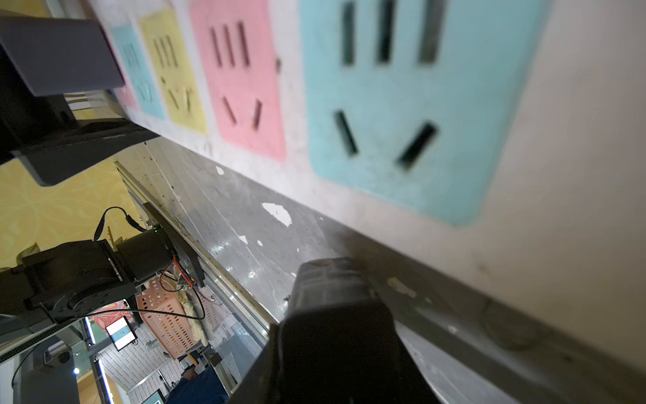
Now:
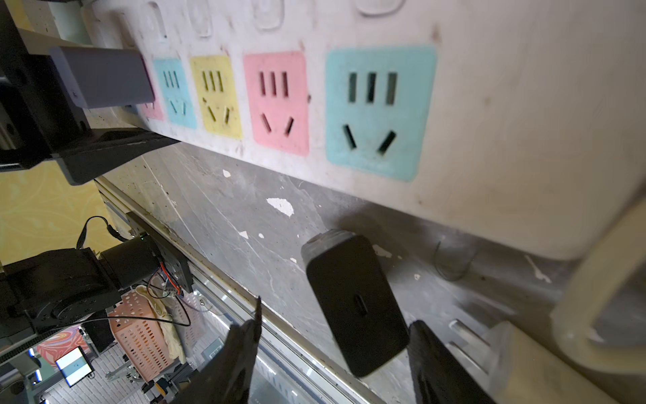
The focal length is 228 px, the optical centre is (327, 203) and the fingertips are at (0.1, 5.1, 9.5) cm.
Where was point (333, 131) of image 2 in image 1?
[319, 122]
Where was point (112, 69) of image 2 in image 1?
[56, 45]
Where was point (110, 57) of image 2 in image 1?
[53, 29]
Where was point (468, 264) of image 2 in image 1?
[542, 336]
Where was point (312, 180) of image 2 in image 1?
[295, 198]
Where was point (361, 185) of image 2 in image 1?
[367, 218]
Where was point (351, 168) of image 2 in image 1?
[350, 187]
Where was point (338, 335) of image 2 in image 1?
out of view
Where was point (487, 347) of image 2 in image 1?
out of view
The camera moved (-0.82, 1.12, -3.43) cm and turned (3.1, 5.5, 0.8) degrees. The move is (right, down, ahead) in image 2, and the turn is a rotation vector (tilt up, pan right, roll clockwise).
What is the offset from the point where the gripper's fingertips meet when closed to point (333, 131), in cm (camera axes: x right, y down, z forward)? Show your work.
Same point in image 1: (319, 122)
Lens distortion: small
Corrected for the turn = (319, 122) rotated by (-3.1, -5.5, -0.8) degrees = (296, 135)
Parallax in x = 296 − 333 = -37 px
Pixels from centre = 296 − 327 = -31 px
Depth = (focal length × move right − pixels from centre × move ahead) / parallax = (228 × (-0.82) − (-31) × (-3.43)) / (-37) = (-186.96 − 106.33) / (-37) = -293.29 / (-37) = 7.9 cm
Right of the camera ≈ 0.2 cm
Down from the camera ≈ -2.3 cm
From the fingertips = (right, down, depth) − fingertips = (0.2, -2.3, 7.9) − (0.1, 5.1, 9.5) = (0.1, -7.4, -1.6) cm
Between the fingers? no
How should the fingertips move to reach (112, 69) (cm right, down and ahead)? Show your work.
Same point in image 1: (56, 45)
Lens distortion: small
Corrected for the turn = (56, 45) rotated by (-3.1, -5.5, -0.8) degrees = (6, 48)
Parallax in x = 6 − 112 = -106 px
Pixels from centre = 6 − 327 = -321 px
Depth = (focal length × move right − pixels from centre × move ahead) / parallax = (228 × (-0.82) − (-321) × (-3.43)) / (-106) = (-186.96 − 1101.03) / (-106) = -1287.99 / (-106) = 12.2 cm
Right of the camera ≈ -11.6 cm
Down from the camera ≈ -6.7 cm
From the fingertips = (right, down, depth) − fingertips = (-11.6, -6.7, 12.2) − (0.1, 5.1, 9.5) = (-11.7, -11.8, 2.7) cm
Between the fingers? no
